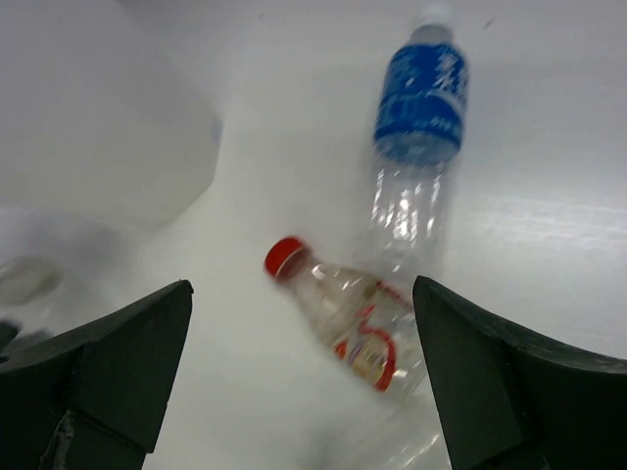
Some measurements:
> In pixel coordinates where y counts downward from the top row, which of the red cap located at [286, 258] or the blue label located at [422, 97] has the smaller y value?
The blue label.
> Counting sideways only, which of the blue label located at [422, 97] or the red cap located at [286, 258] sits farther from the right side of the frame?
The red cap.
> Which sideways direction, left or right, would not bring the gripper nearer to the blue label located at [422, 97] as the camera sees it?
Left.
